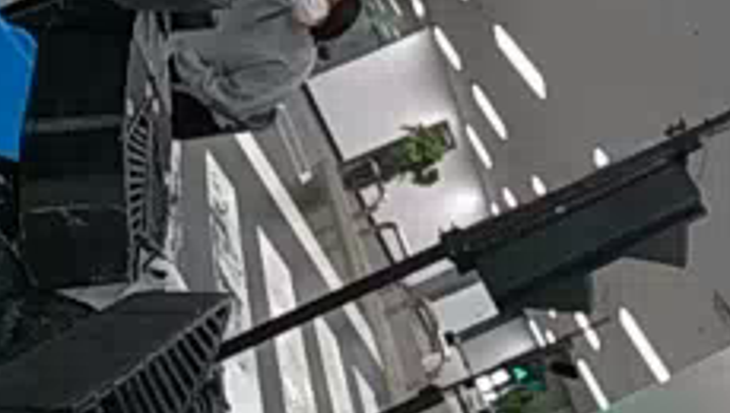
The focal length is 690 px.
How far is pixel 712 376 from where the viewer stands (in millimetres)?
2226

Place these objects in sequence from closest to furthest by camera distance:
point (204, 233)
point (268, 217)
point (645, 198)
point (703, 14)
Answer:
point (645, 198), point (703, 14), point (204, 233), point (268, 217)

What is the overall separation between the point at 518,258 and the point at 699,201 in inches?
22.56

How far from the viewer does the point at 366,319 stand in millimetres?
7779

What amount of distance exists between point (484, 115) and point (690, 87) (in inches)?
187.40

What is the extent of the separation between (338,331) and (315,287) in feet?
1.449

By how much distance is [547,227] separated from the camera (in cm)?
202.9

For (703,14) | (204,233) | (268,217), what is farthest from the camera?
(268,217)

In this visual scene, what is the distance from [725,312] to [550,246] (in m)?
2.998

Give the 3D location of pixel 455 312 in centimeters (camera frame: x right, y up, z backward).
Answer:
(156.8, -179.6, -1175.0)

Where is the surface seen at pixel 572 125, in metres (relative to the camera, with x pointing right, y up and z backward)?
(1.832, 0.710, -5.852)

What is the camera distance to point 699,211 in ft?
6.423

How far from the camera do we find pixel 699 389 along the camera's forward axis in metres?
2.216

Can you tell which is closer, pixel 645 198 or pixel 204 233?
pixel 645 198

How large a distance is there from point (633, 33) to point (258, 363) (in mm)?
2883

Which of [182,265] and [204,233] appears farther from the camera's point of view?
[204,233]

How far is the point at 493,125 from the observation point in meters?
8.223

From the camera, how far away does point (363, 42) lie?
346.71 inches

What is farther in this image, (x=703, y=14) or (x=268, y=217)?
(x=268, y=217)

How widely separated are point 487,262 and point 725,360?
96.6cm

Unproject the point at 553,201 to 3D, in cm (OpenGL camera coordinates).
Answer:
(56.6, 1.4, -201.0)

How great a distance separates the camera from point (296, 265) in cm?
572.0

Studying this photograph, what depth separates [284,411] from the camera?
3.760 m
